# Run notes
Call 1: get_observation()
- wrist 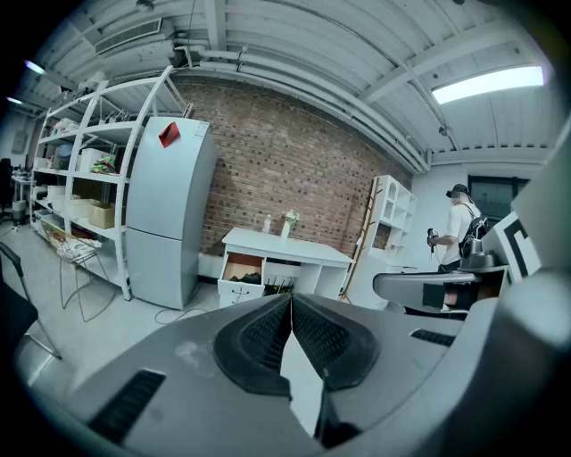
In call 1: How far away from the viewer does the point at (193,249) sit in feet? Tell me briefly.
The depth is 3.6ft.

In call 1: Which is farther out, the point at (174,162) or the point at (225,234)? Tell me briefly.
The point at (225,234) sits farther back.

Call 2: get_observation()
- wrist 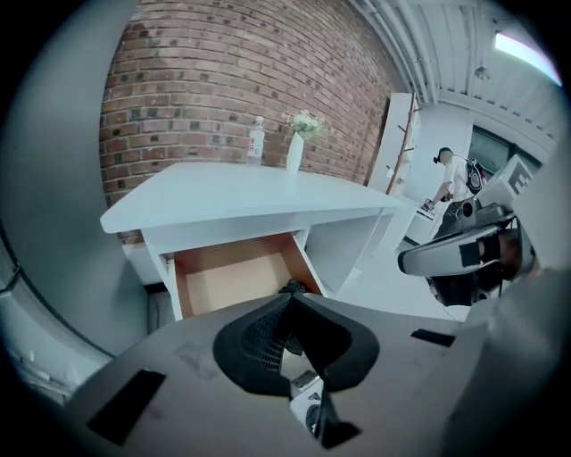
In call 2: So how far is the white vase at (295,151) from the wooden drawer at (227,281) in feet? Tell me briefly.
Looks like 2.1ft.

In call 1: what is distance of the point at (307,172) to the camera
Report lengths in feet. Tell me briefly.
Around 5.1ft.

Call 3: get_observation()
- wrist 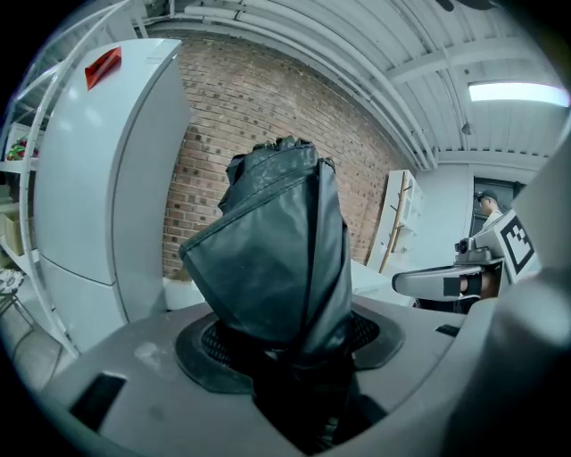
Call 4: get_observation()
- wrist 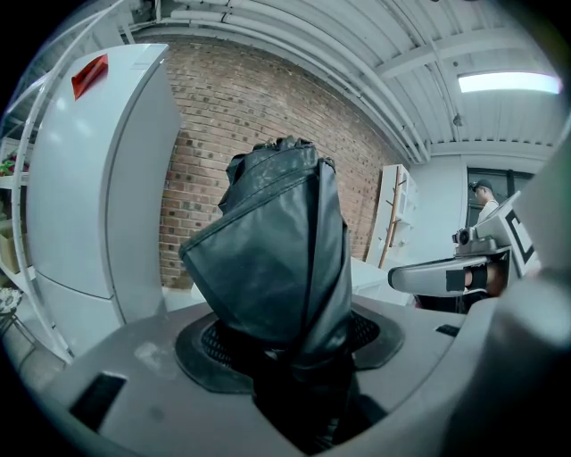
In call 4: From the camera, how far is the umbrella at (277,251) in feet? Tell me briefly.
The depth is 0.2ft.

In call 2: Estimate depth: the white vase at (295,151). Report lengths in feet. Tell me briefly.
I'd say 2.1ft.

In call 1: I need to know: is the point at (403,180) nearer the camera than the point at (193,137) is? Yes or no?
No.

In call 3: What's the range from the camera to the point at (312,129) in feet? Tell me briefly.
It's 3.3ft away.

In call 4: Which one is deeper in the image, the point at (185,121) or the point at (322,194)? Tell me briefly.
The point at (185,121) is further away.

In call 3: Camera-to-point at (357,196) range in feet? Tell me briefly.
4.4ft.

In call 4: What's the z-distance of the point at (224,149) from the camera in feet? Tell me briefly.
Around 2.5ft.

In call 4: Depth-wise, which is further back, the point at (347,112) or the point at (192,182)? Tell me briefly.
That's the point at (347,112).

